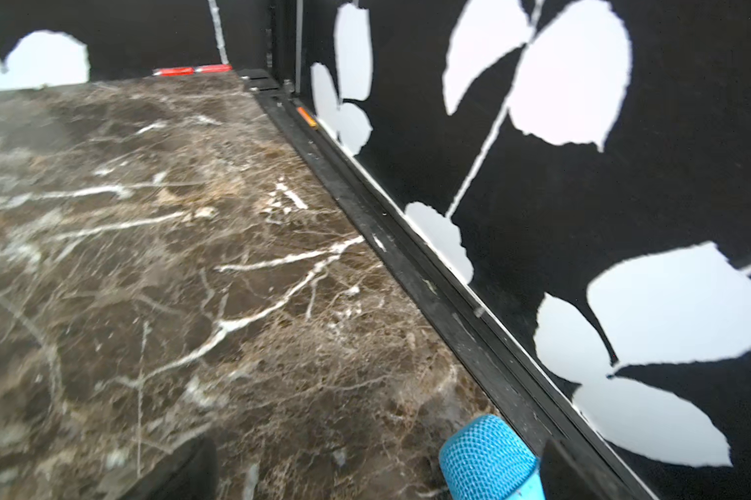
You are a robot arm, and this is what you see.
Alignment to the blue toy microphone at pixel column 489, row 464, two components please: lateral and vertical. (in mm) Answer: right 53 mm, then down 60 mm
what is distance of the blue toy microphone at pixel column 489, row 464 to the camera
(in mm) Answer: 154 mm
